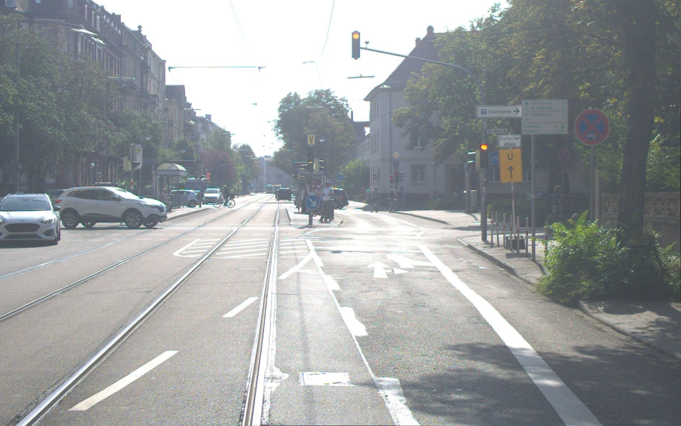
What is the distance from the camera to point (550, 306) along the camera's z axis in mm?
17209

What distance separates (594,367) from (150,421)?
16.4ft

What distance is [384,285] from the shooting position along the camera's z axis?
20.0 metres

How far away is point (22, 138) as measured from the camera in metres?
74.3

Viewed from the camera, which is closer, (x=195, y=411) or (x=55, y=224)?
(x=195, y=411)

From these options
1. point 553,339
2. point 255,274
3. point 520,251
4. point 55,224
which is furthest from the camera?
point 55,224

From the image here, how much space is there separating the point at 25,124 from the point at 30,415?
205ft

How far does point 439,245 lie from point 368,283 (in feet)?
50.1

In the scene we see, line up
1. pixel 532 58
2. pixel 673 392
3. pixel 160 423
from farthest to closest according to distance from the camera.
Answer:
pixel 532 58, pixel 673 392, pixel 160 423

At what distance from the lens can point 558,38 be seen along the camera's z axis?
4581 centimetres

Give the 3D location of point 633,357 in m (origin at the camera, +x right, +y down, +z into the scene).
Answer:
(2.90, 1.45, 11.94)

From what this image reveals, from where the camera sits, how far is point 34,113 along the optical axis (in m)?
68.8

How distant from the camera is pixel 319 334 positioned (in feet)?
42.3

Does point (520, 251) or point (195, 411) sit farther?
point (520, 251)

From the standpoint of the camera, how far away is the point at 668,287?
17.1 m

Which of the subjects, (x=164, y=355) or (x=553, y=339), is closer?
(x=164, y=355)

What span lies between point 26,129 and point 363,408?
6497 centimetres

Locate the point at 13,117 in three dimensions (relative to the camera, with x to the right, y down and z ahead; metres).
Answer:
(-17.45, -4.85, 65.26)

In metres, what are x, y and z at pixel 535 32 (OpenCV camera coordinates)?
(9.05, -8.04, 55.80)

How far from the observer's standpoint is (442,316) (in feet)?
50.6

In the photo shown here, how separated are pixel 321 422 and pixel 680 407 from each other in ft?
9.36

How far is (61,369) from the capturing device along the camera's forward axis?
1030 cm

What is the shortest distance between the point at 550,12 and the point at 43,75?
121ft
